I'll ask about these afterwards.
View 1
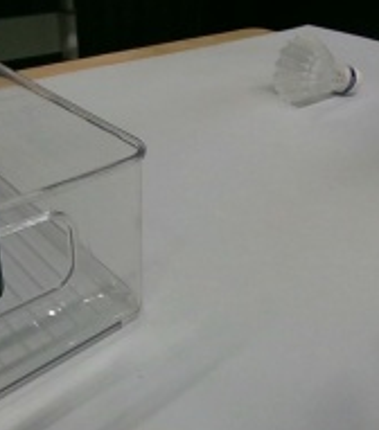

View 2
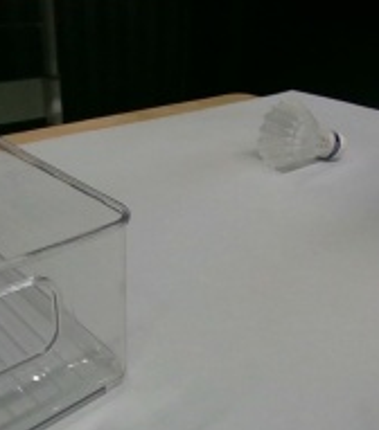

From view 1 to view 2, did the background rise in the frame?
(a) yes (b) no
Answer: b
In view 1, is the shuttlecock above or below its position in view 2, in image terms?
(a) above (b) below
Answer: a
